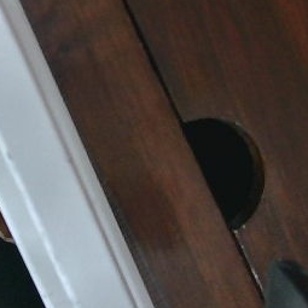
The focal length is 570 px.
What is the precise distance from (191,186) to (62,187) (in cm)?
5.7

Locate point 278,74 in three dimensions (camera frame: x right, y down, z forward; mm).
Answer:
(39, -25, 185)

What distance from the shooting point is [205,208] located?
18.4 cm

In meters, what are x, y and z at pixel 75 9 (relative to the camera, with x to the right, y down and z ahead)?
(-0.023, -0.043, 0.164)

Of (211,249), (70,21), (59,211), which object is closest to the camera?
(59,211)

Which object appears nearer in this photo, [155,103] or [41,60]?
[41,60]

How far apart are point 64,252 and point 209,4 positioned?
0.089 m

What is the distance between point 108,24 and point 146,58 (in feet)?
0.051

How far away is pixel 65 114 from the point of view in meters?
0.157

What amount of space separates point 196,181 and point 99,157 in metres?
0.032

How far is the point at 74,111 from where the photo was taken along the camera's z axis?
0.550ft

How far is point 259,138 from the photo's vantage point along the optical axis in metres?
0.186

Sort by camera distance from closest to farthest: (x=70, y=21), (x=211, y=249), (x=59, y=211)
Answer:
(x=59, y=211) → (x=70, y=21) → (x=211, y=249)

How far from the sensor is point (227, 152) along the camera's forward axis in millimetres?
185

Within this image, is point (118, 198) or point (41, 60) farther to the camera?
point (118, 198)

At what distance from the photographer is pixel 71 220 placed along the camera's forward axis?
137mm

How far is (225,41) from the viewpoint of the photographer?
17.9cm

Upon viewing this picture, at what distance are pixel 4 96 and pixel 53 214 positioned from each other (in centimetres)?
3.1

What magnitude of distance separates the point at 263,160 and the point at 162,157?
1.33 inches

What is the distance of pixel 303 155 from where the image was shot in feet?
0.628

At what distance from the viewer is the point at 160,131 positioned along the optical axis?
17.6 centimetres

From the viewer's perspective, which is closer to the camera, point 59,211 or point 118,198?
point 59,211

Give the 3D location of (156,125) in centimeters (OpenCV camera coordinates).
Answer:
(0.1, -0.9, 17.6)
